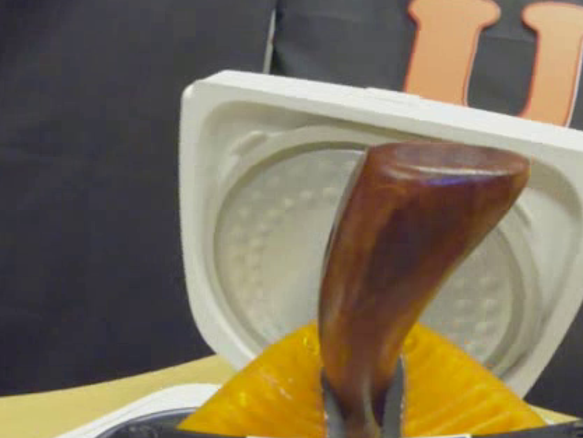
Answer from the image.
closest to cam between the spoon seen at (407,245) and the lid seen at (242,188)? spoon
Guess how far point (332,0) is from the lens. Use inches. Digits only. 26.4
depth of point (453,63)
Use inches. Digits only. 23.4
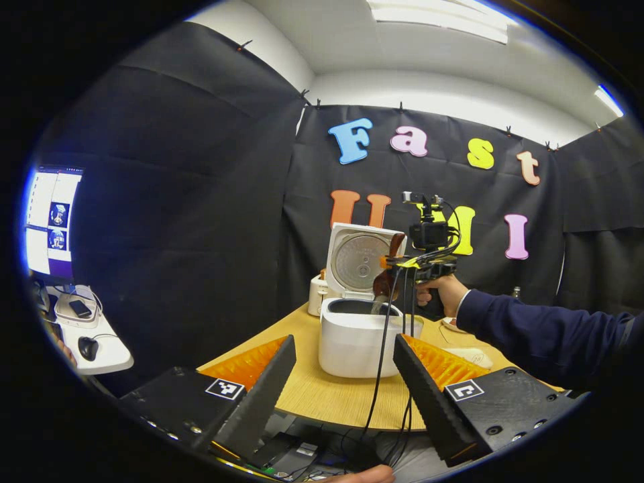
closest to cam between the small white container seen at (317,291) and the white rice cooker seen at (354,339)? white rice cooker
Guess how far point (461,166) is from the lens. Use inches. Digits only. 37.2
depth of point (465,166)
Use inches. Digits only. 36.9
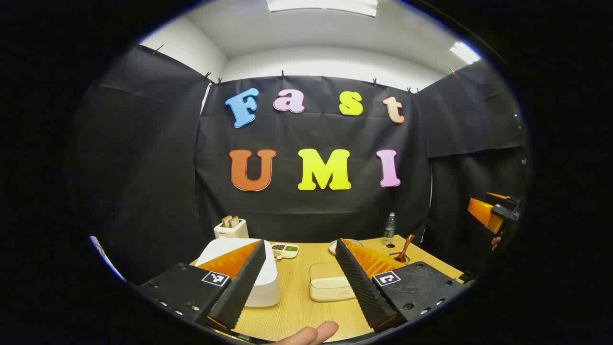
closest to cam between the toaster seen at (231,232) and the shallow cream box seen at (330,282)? shallow cream box
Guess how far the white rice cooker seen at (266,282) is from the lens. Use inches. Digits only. 10.0
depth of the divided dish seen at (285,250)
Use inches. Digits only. 27.1
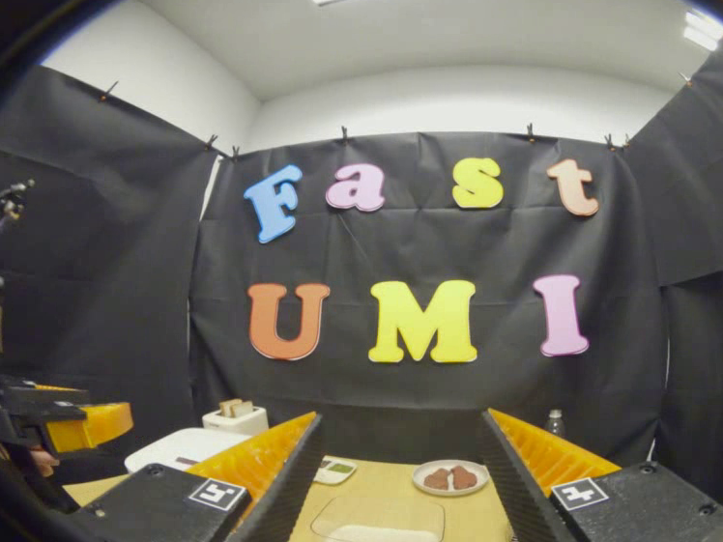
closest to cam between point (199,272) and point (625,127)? point (199,272)
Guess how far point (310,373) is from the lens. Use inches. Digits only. 39.5
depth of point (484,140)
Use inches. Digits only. 46.1
